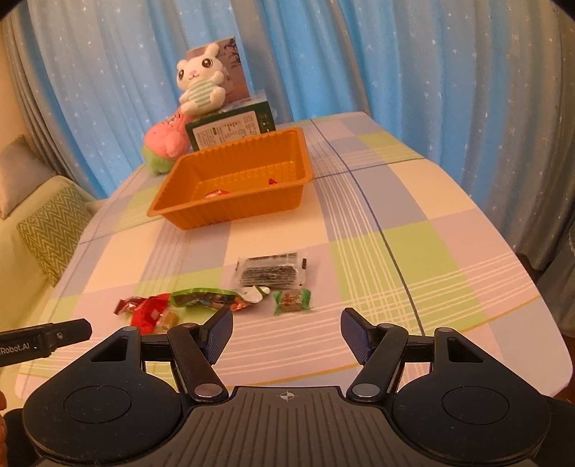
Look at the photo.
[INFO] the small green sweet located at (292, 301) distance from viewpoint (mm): 279
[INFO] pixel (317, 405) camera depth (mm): 53
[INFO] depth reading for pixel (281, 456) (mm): 38
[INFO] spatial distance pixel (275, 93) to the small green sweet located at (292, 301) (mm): 719
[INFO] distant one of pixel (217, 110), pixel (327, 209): pixel (217, 110)
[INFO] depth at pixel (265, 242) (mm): 381
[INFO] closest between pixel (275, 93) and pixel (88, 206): pixel (275, 93)
